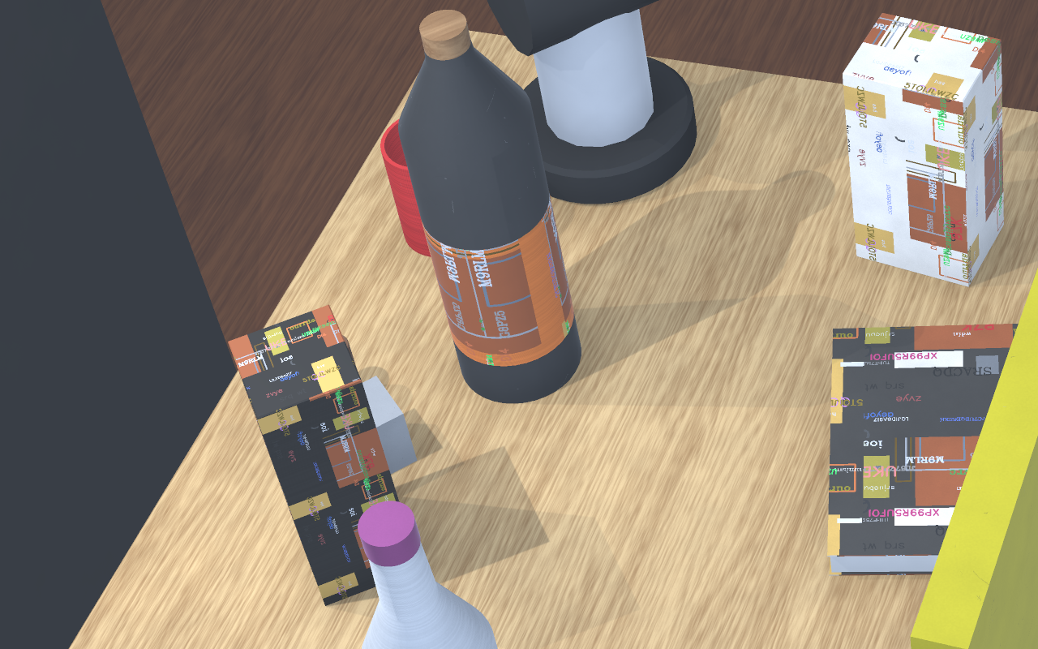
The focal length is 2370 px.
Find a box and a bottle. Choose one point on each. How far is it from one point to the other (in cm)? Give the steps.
Box: pixel (318, 441), depth: about 147.1 cm
Bottle: pixel (488, 219), depth: about 154.3 cm
Difference across the image: about 17.6 cm
Depth difference = 154.3 - 147.1 = 7.2 cm
Straight-line distance = sqrt(difference across the image^2 + depth difference^2) = sqrt(17.6^2 + 7.2^2) = 19.0 cm
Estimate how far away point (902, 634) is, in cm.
149.1
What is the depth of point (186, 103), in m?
2.916
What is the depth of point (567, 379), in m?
1.679
